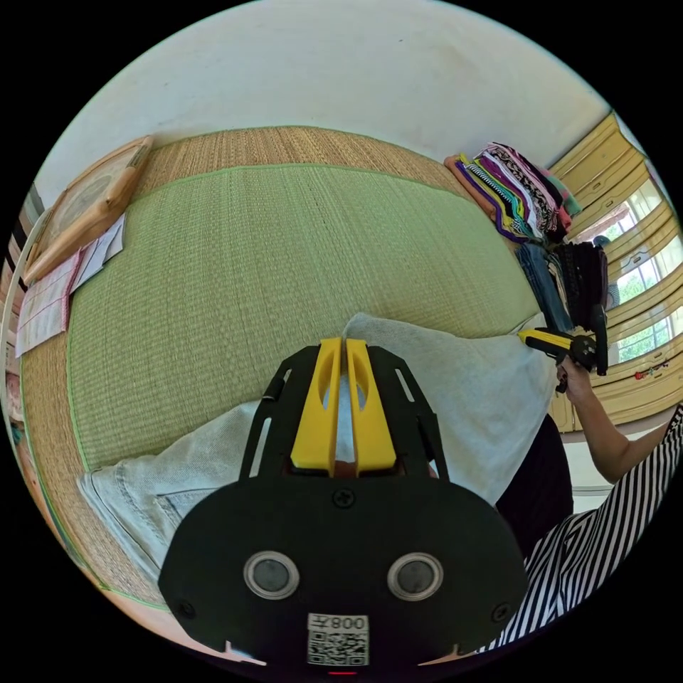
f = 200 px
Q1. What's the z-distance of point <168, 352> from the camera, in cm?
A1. about 17.9 centimetres

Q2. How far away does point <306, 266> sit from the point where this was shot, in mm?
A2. about 260 millimetres

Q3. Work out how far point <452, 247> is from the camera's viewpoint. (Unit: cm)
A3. about 39.1 centimetres

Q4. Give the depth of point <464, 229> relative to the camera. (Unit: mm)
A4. about 445 millimetres

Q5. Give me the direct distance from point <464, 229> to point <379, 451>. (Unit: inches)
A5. about 24.5 inches

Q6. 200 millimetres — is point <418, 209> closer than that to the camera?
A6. no

